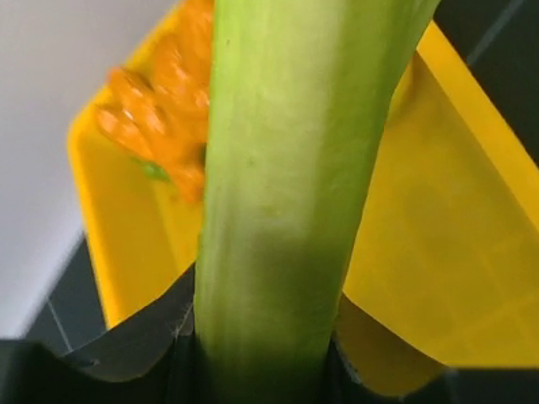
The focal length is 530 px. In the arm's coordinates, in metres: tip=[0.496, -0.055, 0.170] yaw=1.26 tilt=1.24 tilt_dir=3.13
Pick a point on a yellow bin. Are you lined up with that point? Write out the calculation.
Yellow bin: at (474, 263)
Spot straight below the gripper: (453, 303)
Gap right in the image ≈ 0.012 m
Gap up in the image ≈ 0.019 m
Image right, in the arm's axes = (cos(yaw), sin(yaw)) = (cos(1.26), sin(1.26)) = (0.306, 0.952)
Image up, in the arm's axes = (-sin(yaw), cos(yaw)) = (-0.952, 0.306)
Move = gap right · image right + gap up · image up = 0.012 · (0.306, 0.952) + 0.019 · (-0.952, 0.306) = (-0.014, 0.017) m
New position = tip + move = (0.496, -0.055) + (-0.014, 0.017) = (0.482, -0.038) m
Distance to move = √((-0.014)² + 0.017²) = 0.022 m
Lined up (within 0.02 m)? 0.022 ≥ 0.02, so no
